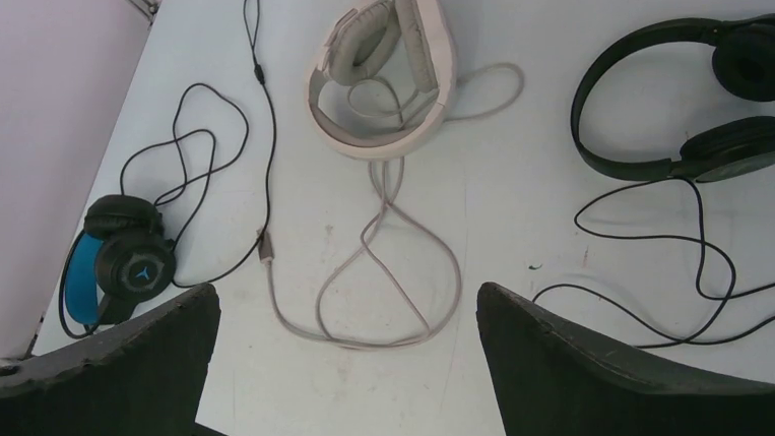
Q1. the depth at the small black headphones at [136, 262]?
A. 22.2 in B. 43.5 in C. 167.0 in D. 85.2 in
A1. A

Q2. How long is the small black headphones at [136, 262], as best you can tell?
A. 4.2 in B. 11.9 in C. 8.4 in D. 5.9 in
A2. D

